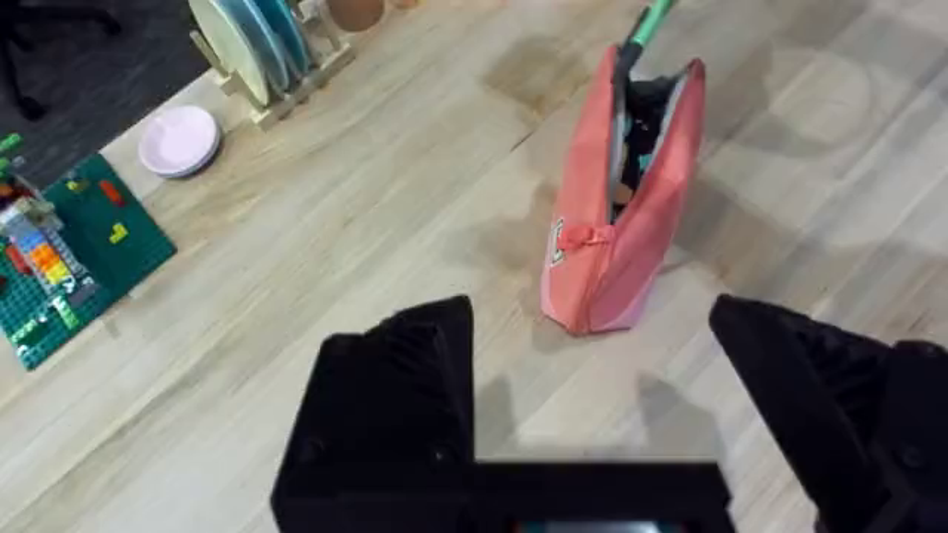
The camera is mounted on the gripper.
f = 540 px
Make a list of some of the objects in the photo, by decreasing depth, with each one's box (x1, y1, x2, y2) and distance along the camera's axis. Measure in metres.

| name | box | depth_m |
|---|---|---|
| wooden dish rack | [190, 0, 354, 130] | 0.557 |
| pink bowl | [139, 107, 221, 178] | 0.541 |
| blue plate | [252, 0, 313, 74] | 0.519 |
| colorful lego structure | [0, 155, 175, 370] | 0.513 |
| green lego baseplate | [0, 155, 176, 370] | 0.509 |
| cream plate | [188, 0, 271, 105] | 0.491 |
| blue plate | [219, 0, 292, 92] | 0.479 |
| yellow lego brick | [44, 262, 71, 284] | 0.441 |
| pink pencil case | [541, 47, 705, 335] | 0.361 |

